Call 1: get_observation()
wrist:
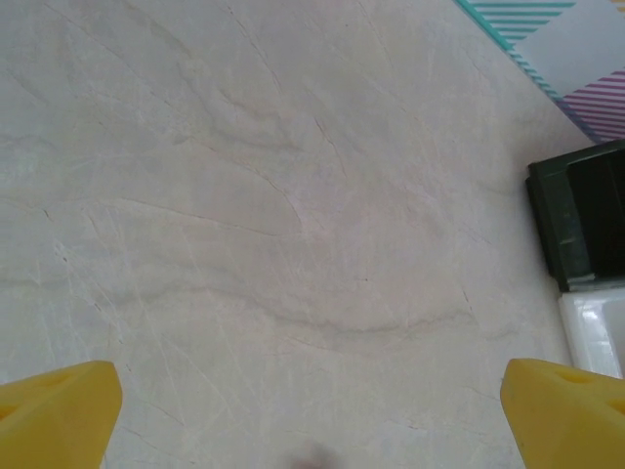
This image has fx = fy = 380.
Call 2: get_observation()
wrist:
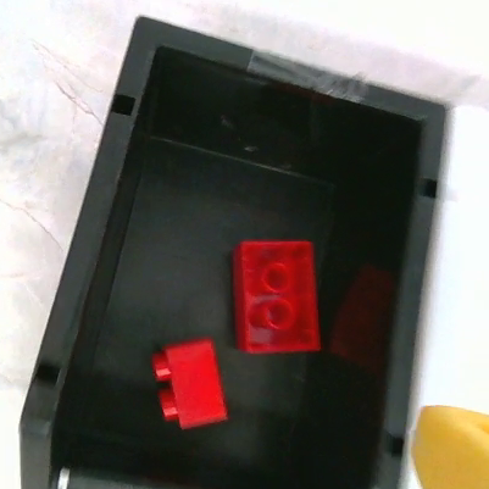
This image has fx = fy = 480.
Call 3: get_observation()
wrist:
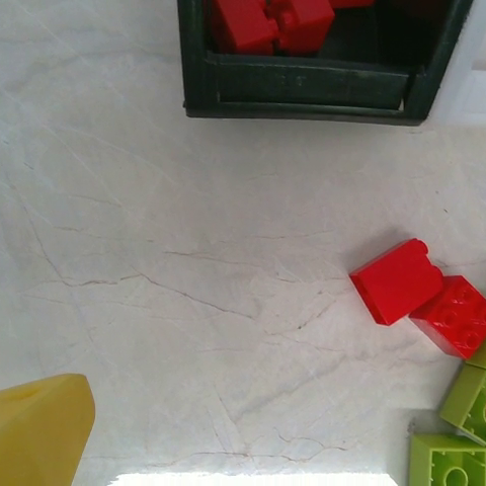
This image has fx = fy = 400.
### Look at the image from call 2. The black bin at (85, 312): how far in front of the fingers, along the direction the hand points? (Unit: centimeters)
6.4 centimeters

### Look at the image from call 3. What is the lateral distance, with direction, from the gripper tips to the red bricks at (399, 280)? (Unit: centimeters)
Right 5.7 centimeters

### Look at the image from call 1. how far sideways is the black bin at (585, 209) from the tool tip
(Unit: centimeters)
Right 24.7 centimeters

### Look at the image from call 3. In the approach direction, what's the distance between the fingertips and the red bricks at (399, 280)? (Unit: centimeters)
10.8 centimeters

